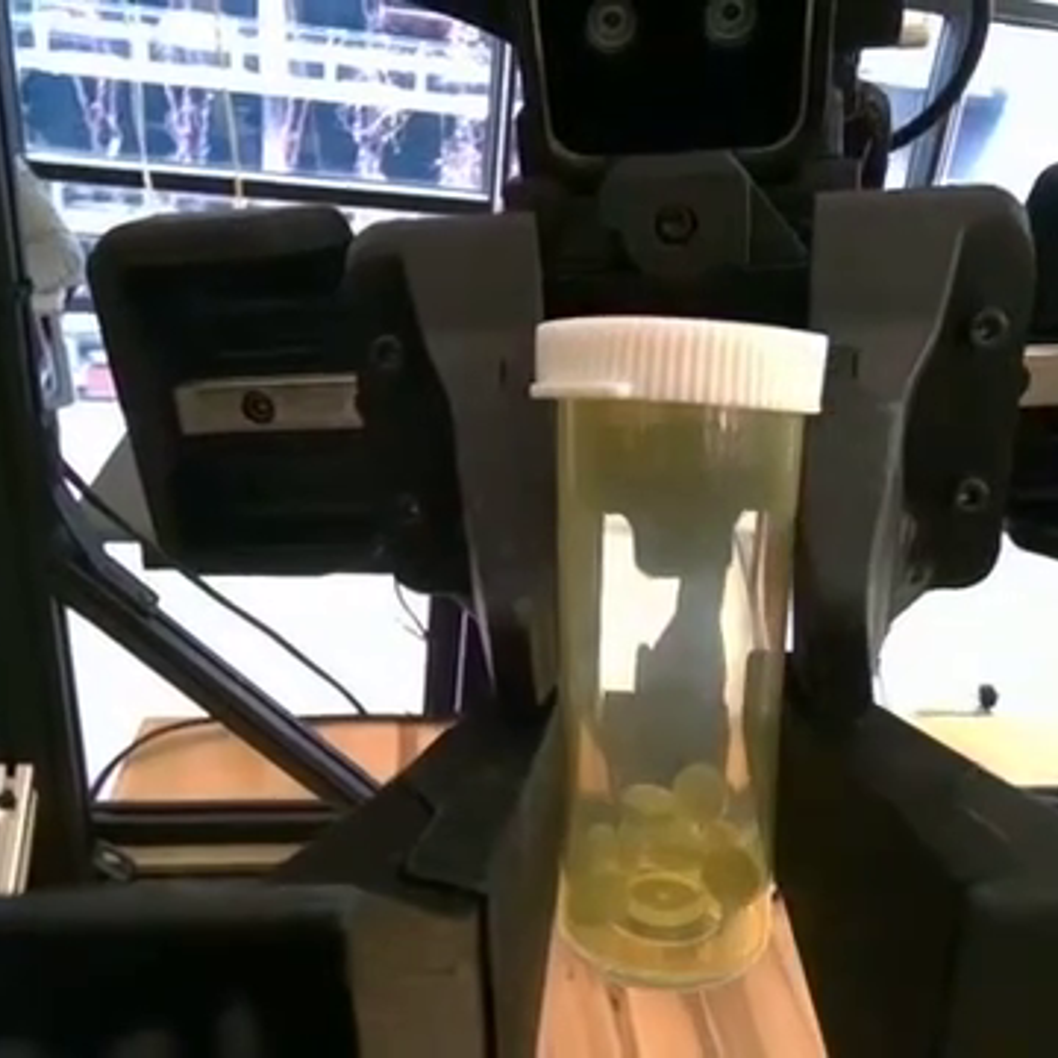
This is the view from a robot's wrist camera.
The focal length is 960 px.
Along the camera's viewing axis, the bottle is 8 cm out.
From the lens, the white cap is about 9 cm away.
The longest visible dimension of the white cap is 3 cm.
